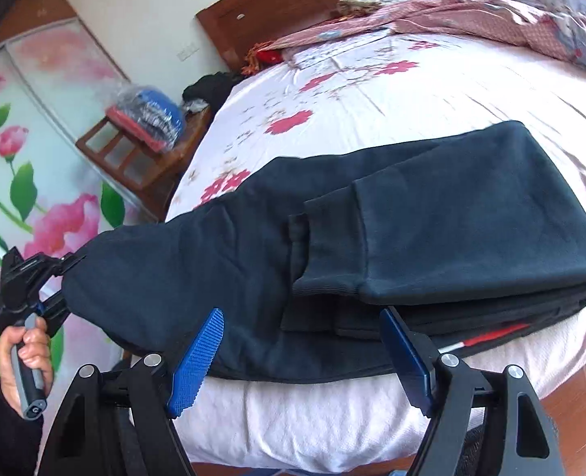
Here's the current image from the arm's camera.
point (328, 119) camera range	0.428 metres.
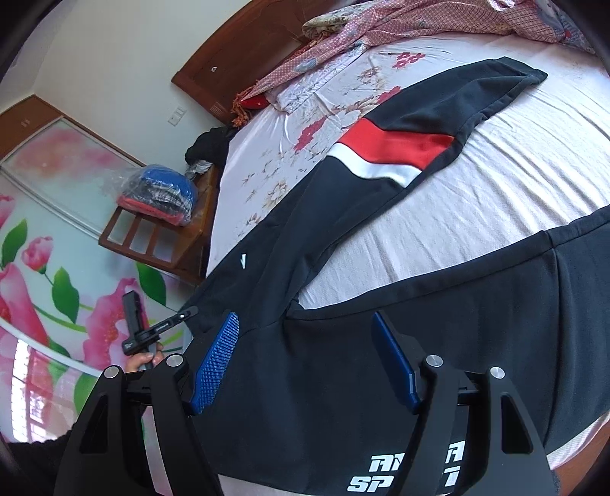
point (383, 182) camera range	0.274 metres.
